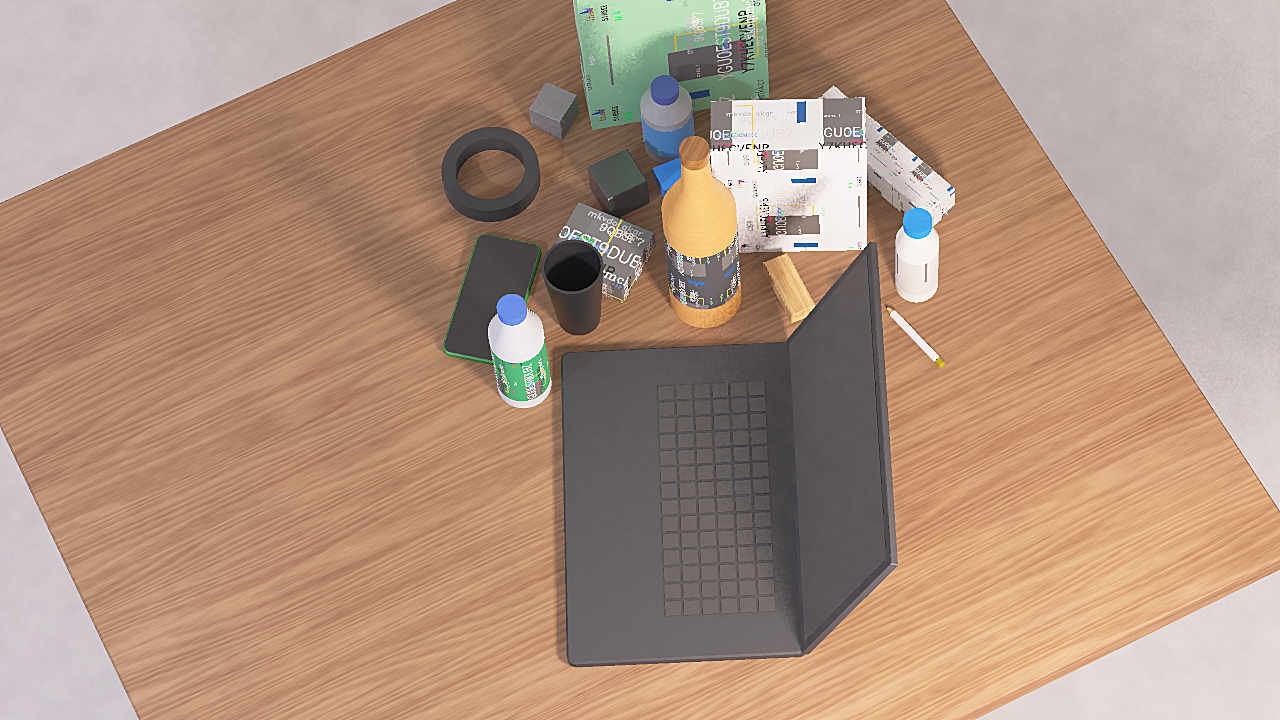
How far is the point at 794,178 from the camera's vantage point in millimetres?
3972

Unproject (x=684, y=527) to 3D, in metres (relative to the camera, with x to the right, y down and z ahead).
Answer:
(0.046, 0.172, 3.944)

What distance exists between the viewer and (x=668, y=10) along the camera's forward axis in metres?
4.014

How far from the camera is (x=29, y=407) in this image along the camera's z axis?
13.339ft

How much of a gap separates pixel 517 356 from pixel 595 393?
12.6 centimetres

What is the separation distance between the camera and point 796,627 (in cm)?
388.6

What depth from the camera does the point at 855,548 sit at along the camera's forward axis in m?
3.780

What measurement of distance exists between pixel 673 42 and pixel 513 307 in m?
0.367

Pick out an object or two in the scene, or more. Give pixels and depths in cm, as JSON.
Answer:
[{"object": "laptop", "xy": [728, 489], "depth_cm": 396.2}]

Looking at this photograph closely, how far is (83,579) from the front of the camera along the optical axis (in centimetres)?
396.7

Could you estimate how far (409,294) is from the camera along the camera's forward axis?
410.6 cm

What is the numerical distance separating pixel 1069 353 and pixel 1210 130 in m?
1.292

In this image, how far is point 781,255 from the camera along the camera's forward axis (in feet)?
13.400

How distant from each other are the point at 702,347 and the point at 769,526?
0.725 feet

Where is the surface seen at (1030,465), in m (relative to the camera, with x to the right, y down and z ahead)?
(0.403, 0.109, 3.971)
